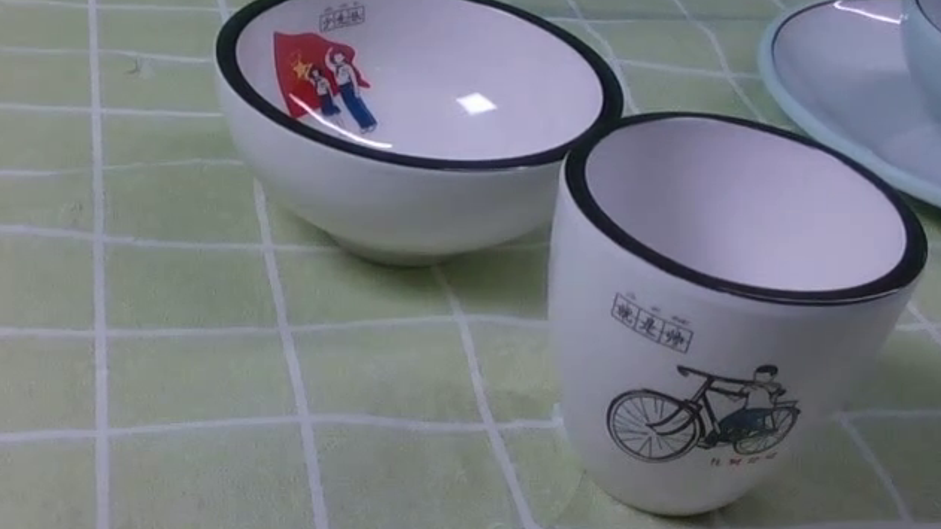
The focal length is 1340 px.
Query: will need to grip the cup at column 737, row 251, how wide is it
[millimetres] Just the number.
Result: 68
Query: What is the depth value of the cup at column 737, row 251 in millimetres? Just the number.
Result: 325
